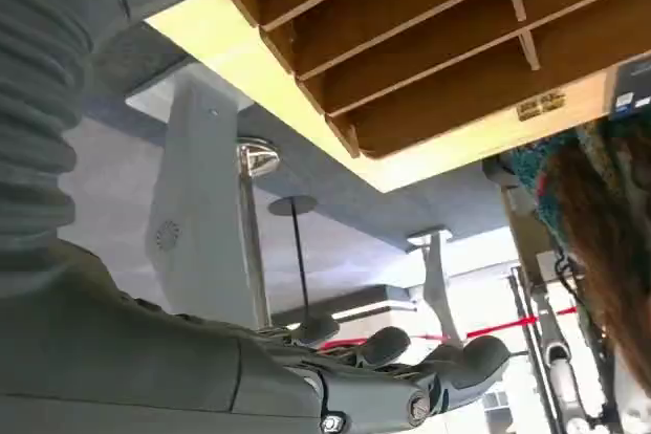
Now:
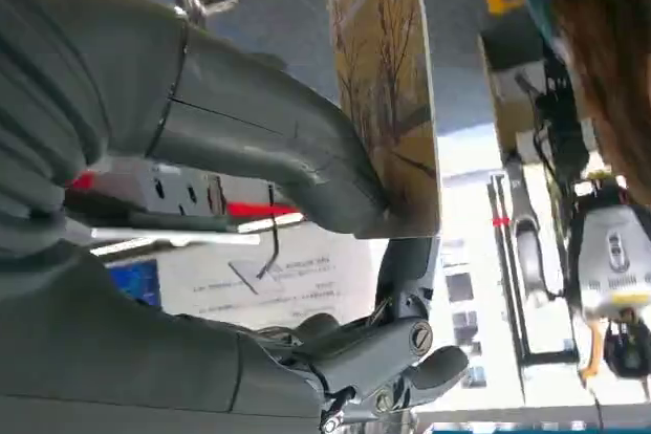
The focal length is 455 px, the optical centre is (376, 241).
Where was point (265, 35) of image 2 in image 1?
[302, 182]
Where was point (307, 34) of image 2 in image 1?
[339, 178]
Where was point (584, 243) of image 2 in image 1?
[616, 371]
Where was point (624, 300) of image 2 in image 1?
out of view
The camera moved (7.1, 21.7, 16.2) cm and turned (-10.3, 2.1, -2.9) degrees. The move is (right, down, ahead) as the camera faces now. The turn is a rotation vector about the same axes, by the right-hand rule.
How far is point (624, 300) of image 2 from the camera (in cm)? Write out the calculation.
Match in image 1: out of view, so can't triangulate
Depth by eye ≈ 166.6 cm
